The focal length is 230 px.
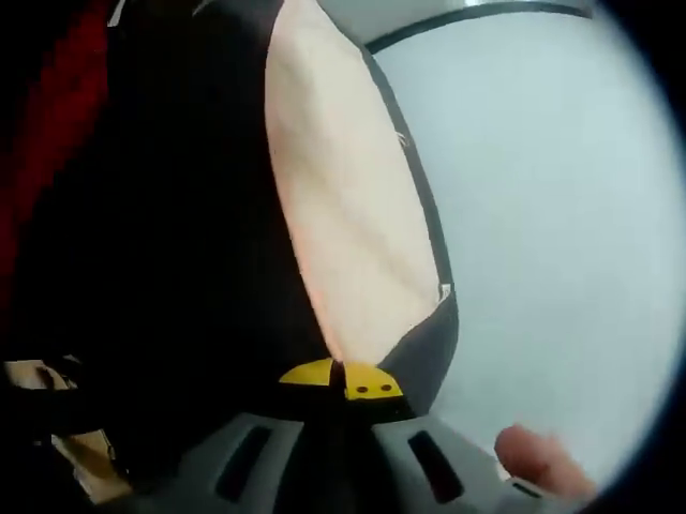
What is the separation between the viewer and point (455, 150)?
0.605 meters

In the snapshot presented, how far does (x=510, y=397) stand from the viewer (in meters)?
0.450

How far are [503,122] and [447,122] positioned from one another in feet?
0.655

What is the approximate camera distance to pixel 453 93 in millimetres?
581

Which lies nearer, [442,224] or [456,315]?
[456,315]

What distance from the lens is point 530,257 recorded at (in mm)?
473

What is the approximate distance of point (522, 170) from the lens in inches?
18.73

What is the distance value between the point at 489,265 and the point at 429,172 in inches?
13.55

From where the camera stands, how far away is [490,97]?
502 millimetres

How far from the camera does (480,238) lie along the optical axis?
568mm

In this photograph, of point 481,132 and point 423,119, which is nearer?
point 481,132

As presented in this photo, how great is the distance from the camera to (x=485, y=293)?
55.5 cm

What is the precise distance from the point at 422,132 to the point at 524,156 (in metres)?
0.361

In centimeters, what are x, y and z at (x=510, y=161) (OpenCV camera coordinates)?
(50.7, -28.7, 49.7)

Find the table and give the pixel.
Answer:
[557,213]

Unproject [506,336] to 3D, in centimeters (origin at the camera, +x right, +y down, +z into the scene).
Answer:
(47.6, 23.3, 50.0)

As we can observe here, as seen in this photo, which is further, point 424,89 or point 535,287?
point 424,89

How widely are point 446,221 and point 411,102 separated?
1.582ft
